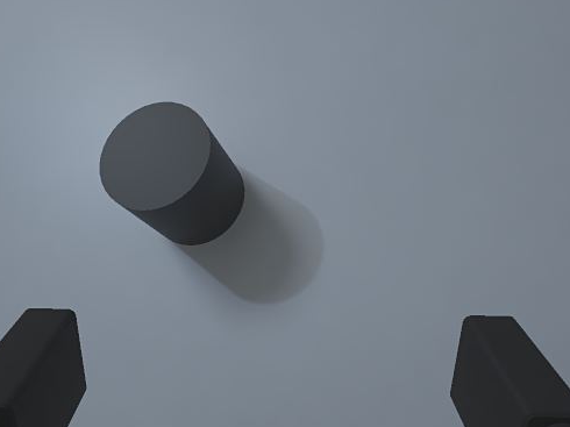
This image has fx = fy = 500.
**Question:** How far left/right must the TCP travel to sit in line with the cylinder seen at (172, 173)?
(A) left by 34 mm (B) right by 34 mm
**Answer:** A

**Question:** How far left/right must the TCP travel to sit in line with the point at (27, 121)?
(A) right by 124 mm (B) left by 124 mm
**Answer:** B

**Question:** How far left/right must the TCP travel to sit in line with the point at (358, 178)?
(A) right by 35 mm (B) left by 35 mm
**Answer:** A

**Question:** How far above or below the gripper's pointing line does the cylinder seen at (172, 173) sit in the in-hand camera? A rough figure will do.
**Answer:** up by 15 mm

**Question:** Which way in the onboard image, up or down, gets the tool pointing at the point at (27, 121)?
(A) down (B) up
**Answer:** B

